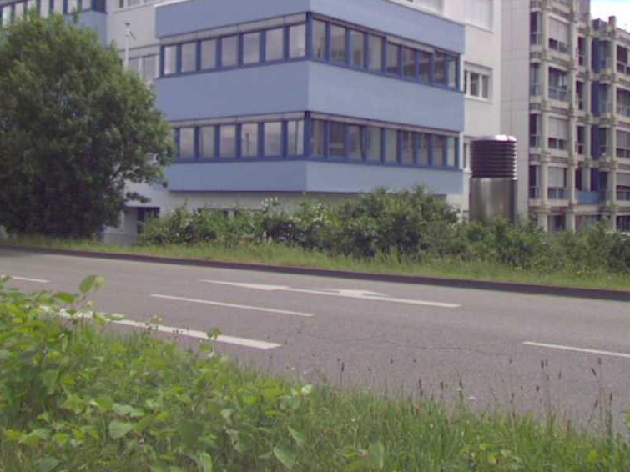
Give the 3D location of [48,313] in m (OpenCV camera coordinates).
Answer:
(-3.23, 0.91, 10.15)

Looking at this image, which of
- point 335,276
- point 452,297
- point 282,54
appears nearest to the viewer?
point 452,297

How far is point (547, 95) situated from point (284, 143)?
32.5 meters

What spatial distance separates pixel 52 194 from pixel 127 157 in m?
2.07

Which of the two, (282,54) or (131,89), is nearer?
(131,89)

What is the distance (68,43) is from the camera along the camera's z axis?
2059 centimetres

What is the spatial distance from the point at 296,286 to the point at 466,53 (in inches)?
1220

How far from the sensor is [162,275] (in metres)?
14.8

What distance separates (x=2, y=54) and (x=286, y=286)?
12667 millimetres

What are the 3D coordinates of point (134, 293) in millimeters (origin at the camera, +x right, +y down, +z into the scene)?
(-2671, 813, 12422)

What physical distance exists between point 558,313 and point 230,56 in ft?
105

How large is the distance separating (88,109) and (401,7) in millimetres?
18746

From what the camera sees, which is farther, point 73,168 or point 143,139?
point 143,139

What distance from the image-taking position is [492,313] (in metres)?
9.98

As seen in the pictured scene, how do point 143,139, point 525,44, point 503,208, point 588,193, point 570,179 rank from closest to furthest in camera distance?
point 143,139 < point 503,208 < point 525,44 < point 570,179 < point 588,193

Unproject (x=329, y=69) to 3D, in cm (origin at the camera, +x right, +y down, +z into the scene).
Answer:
(53, -618, 3149)

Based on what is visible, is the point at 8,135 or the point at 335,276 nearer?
the point at 335,276

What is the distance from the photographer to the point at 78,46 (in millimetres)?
20678

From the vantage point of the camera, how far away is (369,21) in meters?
33.4

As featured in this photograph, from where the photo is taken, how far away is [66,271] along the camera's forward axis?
1567 centimetres

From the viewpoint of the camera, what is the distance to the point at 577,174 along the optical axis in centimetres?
6796

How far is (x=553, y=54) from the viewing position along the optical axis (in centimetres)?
5937

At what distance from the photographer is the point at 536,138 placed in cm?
5754
